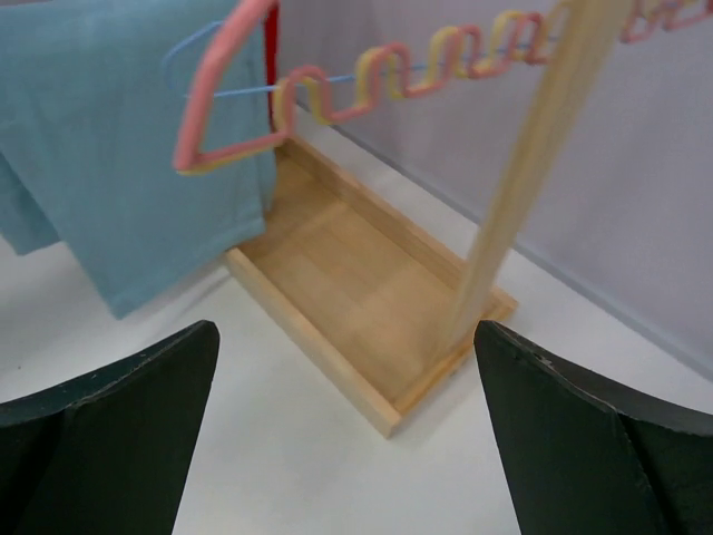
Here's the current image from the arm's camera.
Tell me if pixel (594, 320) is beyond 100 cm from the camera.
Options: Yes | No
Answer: No
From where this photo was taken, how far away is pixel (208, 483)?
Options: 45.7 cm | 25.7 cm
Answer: 45.7 cm
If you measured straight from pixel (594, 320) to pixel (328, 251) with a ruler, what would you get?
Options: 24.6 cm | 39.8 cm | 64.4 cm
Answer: 39.8 cm
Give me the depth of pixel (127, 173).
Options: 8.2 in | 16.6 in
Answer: 16.6 in
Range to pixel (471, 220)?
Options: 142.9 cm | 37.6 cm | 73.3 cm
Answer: 73.3 cm
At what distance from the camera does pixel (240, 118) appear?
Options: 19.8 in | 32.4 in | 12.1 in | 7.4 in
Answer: 19.8 in
